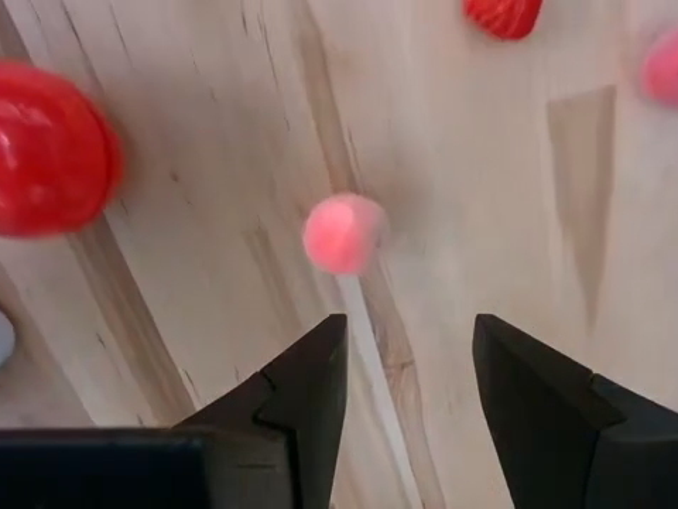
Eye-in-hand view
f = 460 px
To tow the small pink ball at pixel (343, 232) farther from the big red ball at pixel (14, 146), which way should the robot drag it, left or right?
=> Right
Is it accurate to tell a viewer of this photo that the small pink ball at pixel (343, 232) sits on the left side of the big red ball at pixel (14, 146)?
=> No
